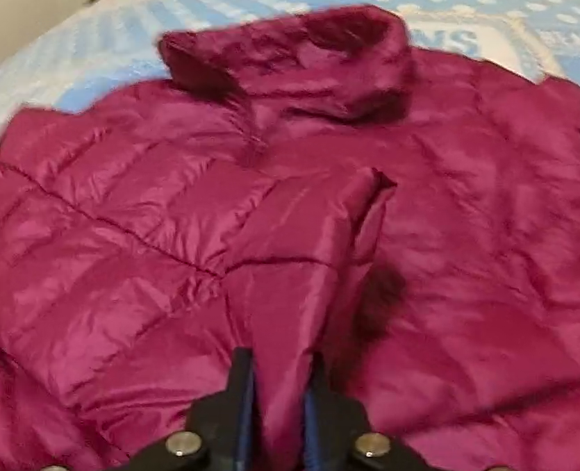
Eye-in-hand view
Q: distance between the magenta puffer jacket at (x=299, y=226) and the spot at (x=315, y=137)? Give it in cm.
13.3
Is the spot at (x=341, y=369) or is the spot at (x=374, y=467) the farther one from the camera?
spot at (x=341, y=369)
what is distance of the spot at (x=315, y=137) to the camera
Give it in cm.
24.7
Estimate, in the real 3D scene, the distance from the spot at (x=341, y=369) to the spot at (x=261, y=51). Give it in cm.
27.0
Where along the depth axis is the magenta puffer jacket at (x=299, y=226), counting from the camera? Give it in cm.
12.6
